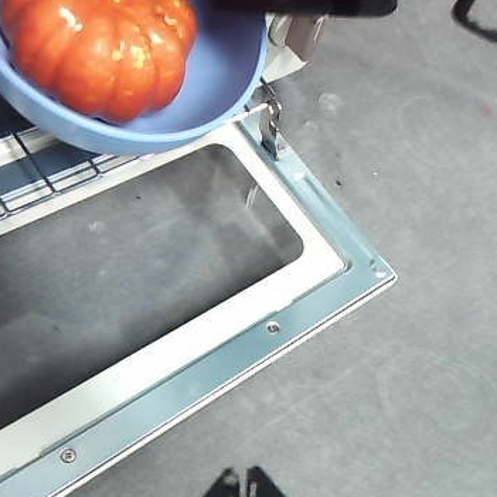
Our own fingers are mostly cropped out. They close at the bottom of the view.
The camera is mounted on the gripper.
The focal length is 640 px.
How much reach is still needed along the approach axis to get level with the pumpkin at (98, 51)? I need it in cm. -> About 18.7 cm along the axis.
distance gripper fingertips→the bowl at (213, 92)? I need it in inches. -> It measures 9.4 in.
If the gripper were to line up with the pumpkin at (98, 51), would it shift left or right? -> Left for the pumpkin at (98, 51).
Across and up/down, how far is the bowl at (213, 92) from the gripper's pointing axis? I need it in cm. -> Aligning the claw with the bowl at (213, 92) in the gripper's own frame takes 1.6 cm left and 7.1 cm up.
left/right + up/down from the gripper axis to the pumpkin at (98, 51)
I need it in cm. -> Move the gripper 6.2 cm left and 8.7 cm up.
